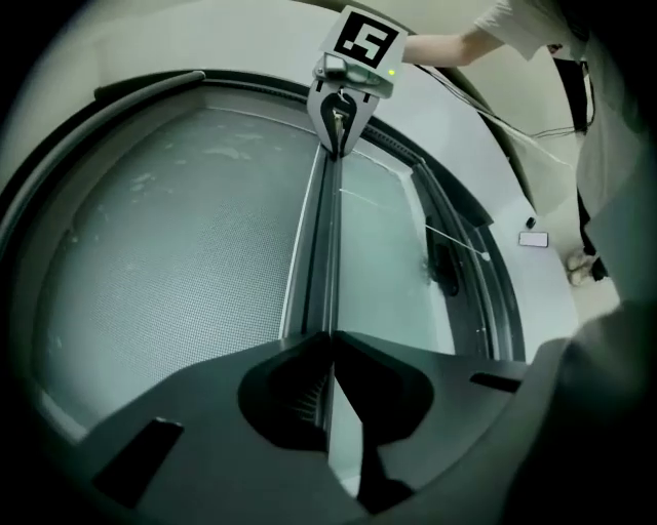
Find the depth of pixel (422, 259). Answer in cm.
Somewhere near 30.3 centimeters.
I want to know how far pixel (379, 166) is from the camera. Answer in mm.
Somewhere near 430 millimeters.
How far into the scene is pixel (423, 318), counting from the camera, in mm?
237 millimeters, roughly.
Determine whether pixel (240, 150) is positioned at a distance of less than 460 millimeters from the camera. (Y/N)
Y
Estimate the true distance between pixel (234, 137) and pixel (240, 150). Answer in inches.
It's about 2.1 inches.
